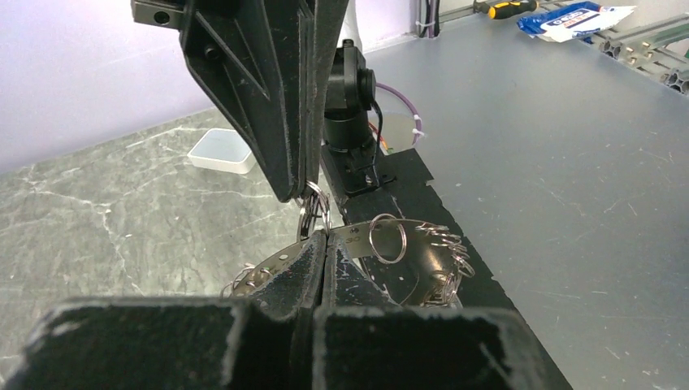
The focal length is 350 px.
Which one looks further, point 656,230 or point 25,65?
point 25,65

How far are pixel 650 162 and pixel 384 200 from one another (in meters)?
0.319

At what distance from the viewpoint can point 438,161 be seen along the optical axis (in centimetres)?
46.7

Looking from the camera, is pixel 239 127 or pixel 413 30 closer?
pixel 239 127

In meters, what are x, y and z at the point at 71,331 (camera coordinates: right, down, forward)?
(-0.025, 0.012, 0.032)

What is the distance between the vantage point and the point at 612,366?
0.284 metres

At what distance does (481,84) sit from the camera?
1.870 ft

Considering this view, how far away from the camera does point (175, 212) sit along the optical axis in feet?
1.594

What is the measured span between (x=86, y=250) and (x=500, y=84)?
25.73 inches

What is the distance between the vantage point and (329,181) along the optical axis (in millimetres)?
477

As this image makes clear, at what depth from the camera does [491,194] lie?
0.419 metres

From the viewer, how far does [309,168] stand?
13.2 centimetres

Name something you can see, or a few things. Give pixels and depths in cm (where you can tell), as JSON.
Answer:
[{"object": "small white tray", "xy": [219, 151], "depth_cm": 52.8}, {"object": "keyring", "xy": [313, 209]}, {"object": "thin metal strip", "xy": [361, 236], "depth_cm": 15.7}]

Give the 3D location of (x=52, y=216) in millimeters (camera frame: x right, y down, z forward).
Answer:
(-438, 29, 522)

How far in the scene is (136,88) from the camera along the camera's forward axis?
645 millimetres

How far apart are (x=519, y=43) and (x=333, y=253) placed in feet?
2.245

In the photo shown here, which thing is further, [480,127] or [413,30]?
[413,30]

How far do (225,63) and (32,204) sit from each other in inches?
23.64
